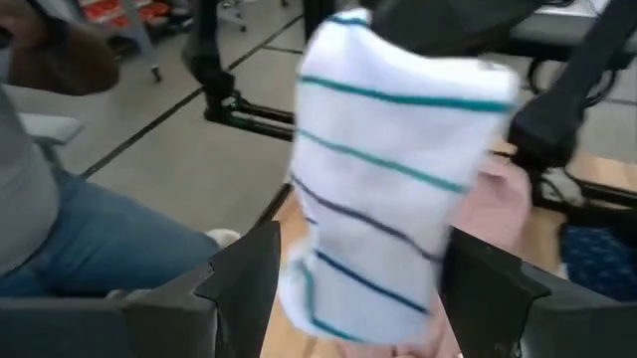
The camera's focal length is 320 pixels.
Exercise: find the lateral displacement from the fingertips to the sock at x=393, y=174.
Roughly 0.4 in right for the sock at x=393, y=174.
